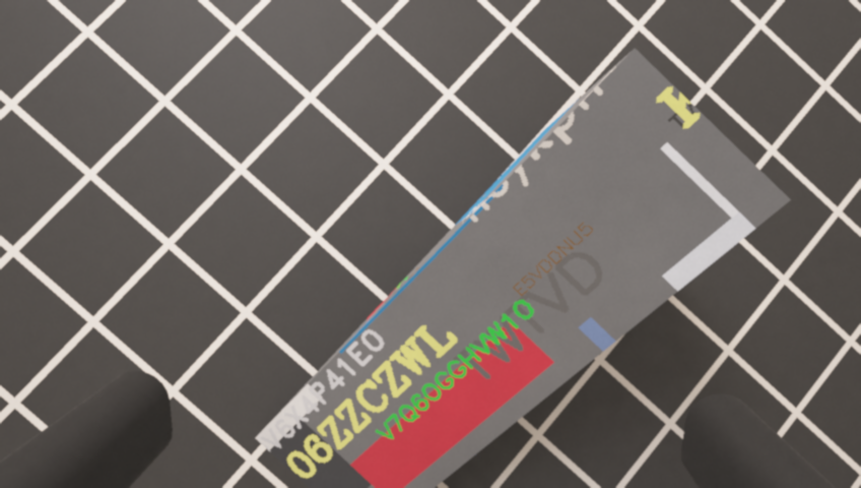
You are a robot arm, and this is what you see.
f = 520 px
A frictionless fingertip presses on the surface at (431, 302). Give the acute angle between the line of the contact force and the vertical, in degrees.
About 25°
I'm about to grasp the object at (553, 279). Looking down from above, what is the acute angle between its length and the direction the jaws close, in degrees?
About 49°
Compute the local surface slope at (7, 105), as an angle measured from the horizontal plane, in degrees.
About 0°
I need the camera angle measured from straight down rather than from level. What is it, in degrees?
About 6°
